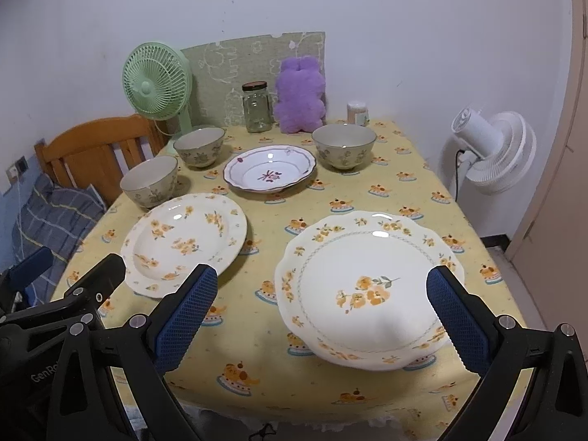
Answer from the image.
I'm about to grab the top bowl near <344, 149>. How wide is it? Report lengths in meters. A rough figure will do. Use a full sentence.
The true width of the top bowl near <344, 149> is 0.10 m.
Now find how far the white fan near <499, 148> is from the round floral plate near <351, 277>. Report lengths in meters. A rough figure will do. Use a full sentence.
The actual distance between the round floral plate near <351, 277> and the white fan near <499, 148> is close to 0.63 m.
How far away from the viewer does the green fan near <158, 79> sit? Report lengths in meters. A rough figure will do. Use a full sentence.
The distance between the lens and the green fan near <158, 79> is 0.46 m.
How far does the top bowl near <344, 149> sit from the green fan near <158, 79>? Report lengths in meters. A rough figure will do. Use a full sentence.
The straight-line distance between the green fan near <158, 79> and the top bowl near <344, 149> is 0.46 m.
